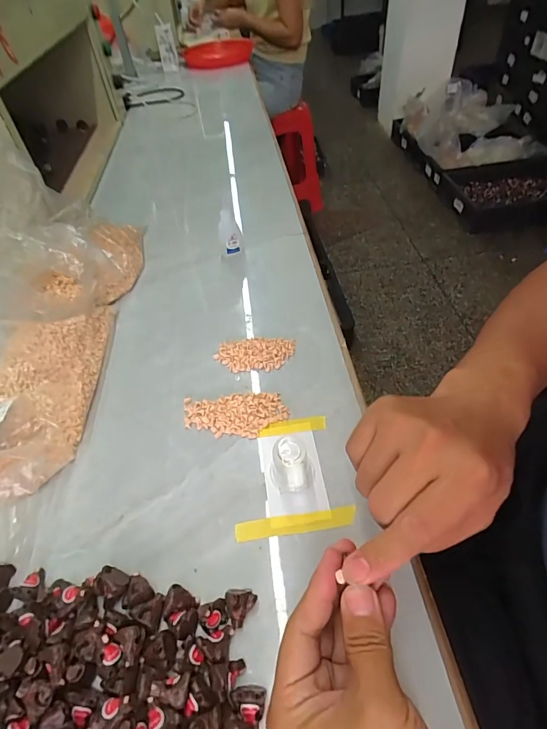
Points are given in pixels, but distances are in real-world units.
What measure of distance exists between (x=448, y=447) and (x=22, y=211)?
588 millimetres

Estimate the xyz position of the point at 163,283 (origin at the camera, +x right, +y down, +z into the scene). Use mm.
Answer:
(-149, -111, 541)

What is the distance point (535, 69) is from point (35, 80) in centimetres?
245.3

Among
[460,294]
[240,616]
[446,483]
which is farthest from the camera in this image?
[460,294]

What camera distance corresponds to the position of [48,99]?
36.93 inches

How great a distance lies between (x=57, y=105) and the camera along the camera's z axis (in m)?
0.947

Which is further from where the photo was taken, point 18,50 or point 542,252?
point 542,252

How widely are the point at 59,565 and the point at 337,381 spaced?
11.52 inches

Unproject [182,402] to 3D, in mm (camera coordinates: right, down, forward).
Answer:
(-95, 40, 415)

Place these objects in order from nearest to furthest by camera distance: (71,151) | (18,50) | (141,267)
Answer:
(141,267), (18,50), (71,151)

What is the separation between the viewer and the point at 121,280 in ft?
1.785

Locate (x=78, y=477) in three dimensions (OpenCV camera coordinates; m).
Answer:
(-0.181, 0.105, 0.369)

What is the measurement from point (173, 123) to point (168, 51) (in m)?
0.488

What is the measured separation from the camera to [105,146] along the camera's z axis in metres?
1.035

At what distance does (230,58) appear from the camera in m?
1.335

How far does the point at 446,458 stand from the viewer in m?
0.220

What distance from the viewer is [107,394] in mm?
428

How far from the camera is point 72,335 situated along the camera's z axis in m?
0.458

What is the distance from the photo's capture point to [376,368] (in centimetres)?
134.4

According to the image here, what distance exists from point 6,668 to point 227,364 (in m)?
0.293

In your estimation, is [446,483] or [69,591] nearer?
[446,483]

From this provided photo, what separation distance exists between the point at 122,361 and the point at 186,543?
0.746ft

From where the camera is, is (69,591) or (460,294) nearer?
(69,591)
